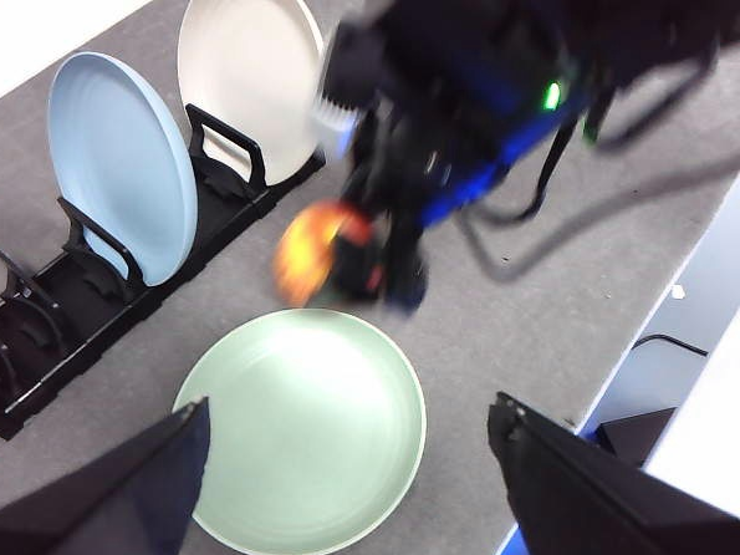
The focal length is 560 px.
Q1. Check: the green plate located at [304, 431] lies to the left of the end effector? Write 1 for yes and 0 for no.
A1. 1

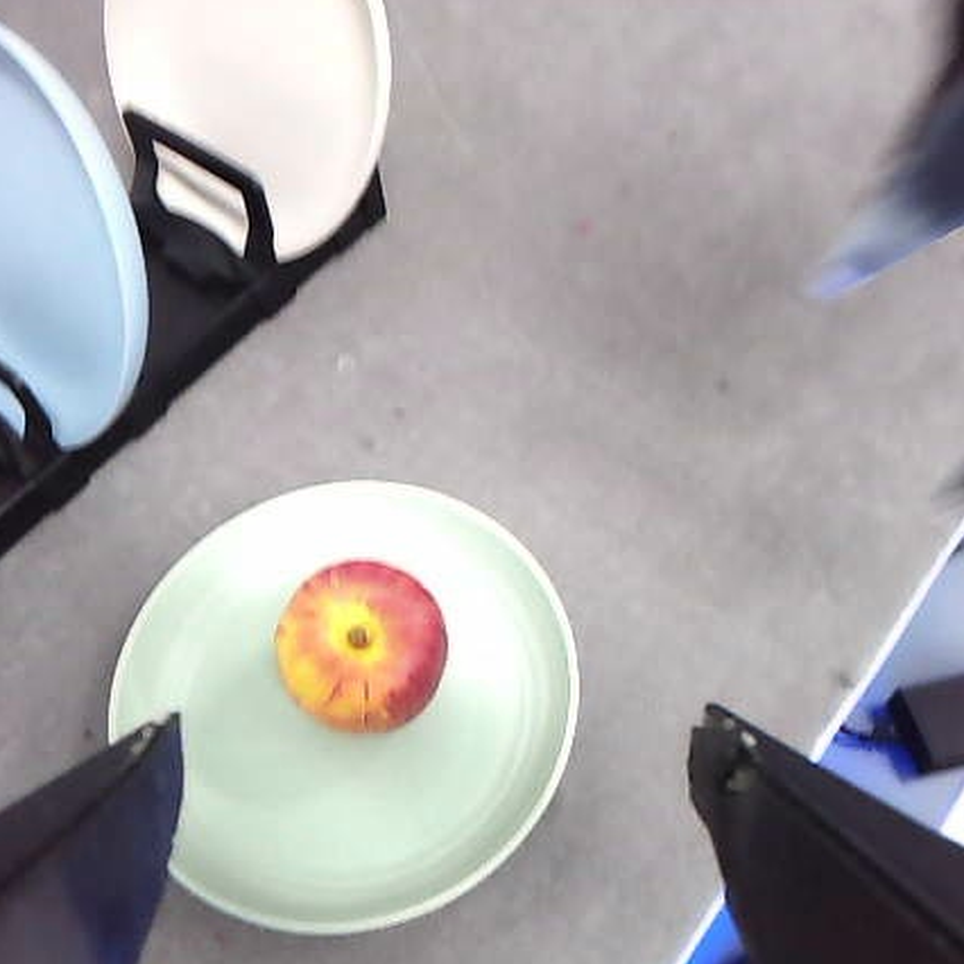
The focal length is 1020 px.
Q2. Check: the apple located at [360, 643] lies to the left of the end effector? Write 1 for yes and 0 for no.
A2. 1

